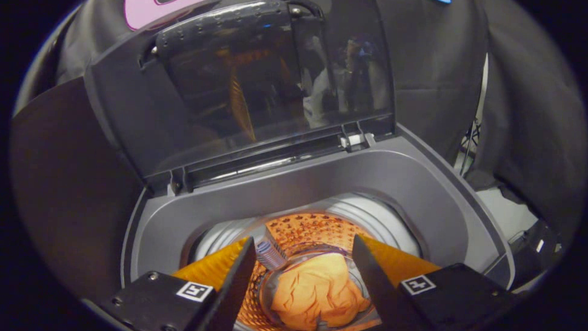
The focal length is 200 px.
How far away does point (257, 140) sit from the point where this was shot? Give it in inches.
The depth is 8.6 in.
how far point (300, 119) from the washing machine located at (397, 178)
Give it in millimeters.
About 137 mm apart.
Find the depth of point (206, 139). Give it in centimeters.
20.7 cm or so.
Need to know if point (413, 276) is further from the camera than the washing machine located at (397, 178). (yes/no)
No
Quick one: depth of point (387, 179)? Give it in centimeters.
Roughly 22.2 cm from the viewpoint.
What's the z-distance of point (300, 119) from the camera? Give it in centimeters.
About 21.4 cm from the camera.
